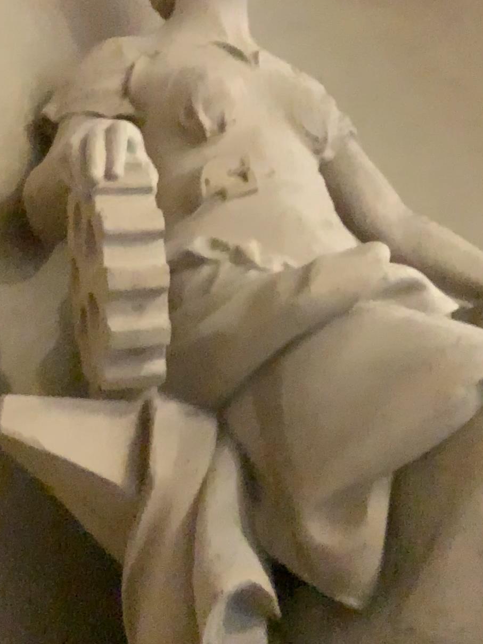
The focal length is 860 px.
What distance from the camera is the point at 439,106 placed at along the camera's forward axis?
3764mm

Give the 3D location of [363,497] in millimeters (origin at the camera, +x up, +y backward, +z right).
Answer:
(-294, -1454, 205)

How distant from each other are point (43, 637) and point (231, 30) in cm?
175

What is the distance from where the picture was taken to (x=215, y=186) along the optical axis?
2198 mm

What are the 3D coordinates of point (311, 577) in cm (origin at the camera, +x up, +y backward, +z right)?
(-45, -154, 12)

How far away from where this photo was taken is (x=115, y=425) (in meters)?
1.64

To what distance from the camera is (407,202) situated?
142 inches

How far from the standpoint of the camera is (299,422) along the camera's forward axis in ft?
5.23

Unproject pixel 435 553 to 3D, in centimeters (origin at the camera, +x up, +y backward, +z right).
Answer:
(-37, -140, 31)

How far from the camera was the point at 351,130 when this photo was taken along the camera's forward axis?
10.2 feet

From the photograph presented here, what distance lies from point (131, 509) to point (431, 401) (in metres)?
0.61

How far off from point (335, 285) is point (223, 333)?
0.78 feet

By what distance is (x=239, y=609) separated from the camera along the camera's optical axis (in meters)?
1.44

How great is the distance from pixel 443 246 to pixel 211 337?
1.05 metres

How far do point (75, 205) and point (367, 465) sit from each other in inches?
30.0

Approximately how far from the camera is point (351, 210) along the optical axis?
2.61m

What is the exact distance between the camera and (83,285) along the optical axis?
175 cm
